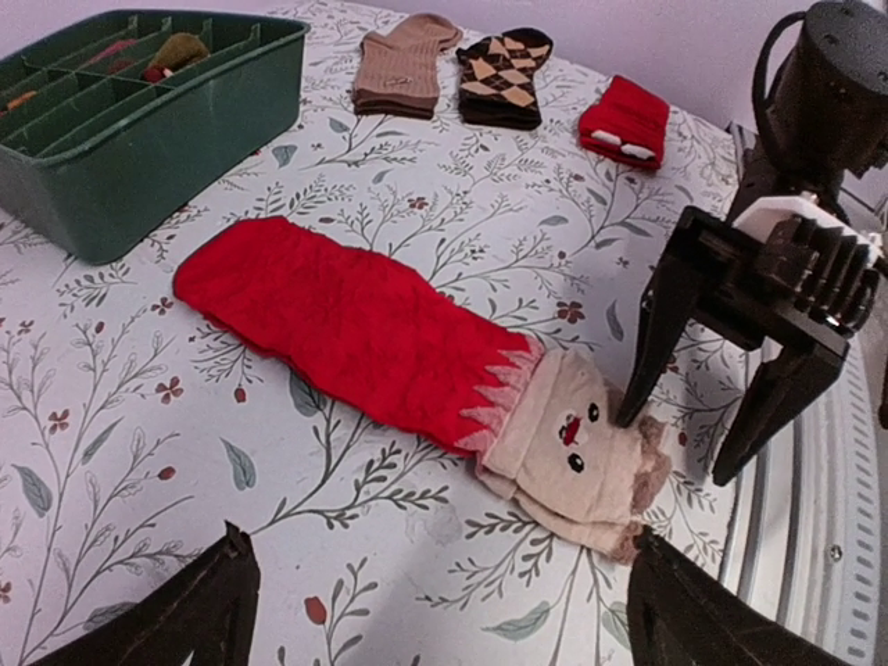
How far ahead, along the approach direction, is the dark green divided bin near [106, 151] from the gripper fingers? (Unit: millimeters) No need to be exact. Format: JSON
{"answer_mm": 144}
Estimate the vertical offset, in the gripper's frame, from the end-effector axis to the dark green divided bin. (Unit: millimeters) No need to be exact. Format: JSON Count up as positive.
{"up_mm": 86}
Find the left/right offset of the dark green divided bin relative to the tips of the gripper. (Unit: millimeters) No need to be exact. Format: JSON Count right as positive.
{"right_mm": -170}
